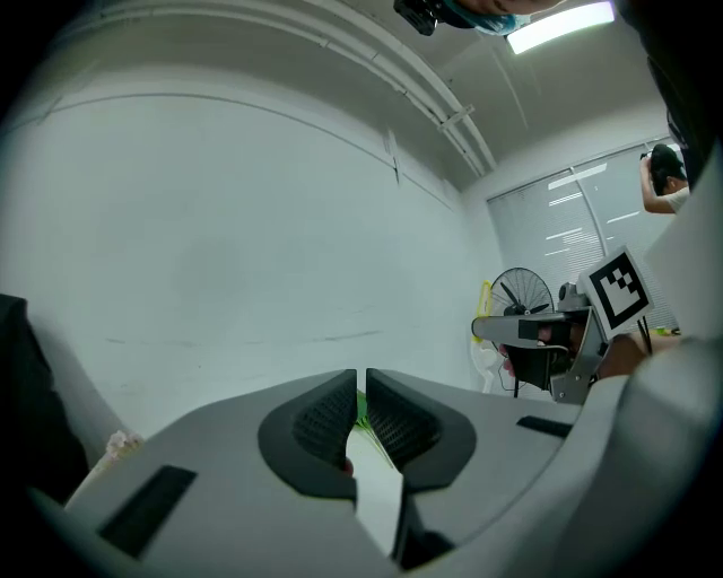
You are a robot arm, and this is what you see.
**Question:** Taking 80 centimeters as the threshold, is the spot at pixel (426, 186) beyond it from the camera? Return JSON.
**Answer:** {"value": true}

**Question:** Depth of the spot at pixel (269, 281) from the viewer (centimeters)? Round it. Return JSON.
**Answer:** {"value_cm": 54}

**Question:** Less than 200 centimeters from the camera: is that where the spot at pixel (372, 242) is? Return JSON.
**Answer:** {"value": true}

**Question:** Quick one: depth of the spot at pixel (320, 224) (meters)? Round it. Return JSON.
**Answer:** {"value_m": 0.69}

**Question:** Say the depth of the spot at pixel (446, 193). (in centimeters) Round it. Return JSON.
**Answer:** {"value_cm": 174}

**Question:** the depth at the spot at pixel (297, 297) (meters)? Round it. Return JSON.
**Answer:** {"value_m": 0.59}

